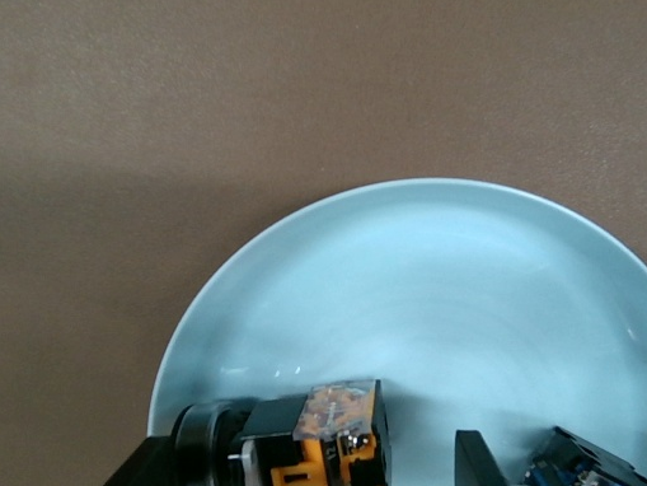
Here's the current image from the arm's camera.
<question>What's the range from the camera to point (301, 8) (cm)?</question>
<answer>Close to 16.3 cm.</answer>
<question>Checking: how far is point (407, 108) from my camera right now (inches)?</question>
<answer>Depth: 6.5 in.</answer>
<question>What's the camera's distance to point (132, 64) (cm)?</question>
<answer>17.0 cm or so.</answer>
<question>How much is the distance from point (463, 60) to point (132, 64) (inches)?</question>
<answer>Around 4.3 in.</answer>
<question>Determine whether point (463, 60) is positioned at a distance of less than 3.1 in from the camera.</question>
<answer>no</answer>
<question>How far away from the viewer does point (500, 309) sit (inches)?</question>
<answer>Roughly 6.6 in.</answer>
